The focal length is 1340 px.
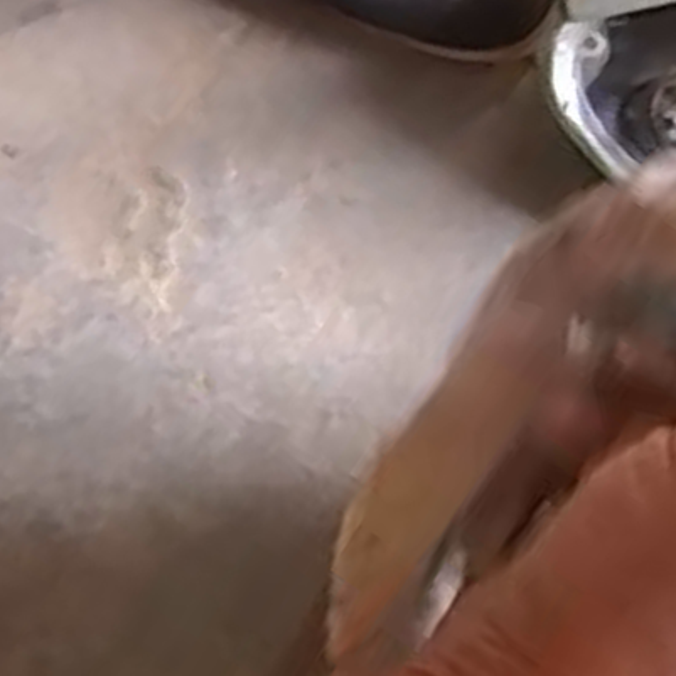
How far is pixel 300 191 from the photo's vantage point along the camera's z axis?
58.9 centimetres

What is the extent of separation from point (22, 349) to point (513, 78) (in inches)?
9.67

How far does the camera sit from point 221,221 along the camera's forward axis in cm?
58.9

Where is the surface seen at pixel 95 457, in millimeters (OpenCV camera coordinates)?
(-102, 49, 573)

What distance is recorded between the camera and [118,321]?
1.912 ft

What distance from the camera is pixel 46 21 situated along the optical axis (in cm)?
60.7

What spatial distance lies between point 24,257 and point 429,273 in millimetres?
176

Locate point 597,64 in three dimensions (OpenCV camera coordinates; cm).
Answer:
(10.7, -11.3, 54.6)

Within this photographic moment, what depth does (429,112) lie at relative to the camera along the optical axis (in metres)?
0.595

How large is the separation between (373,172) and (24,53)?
0.557ft

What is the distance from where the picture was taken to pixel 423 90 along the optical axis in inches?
23.53

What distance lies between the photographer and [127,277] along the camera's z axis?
0.587 m

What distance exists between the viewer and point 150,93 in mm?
601

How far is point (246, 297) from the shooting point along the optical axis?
0.582 meters

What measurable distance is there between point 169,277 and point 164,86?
3.48 inches

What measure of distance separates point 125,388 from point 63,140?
0.116 metres

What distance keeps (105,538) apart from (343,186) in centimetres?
17.9

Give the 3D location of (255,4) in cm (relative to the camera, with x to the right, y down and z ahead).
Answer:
(-3.8, -15.3, 60.7)
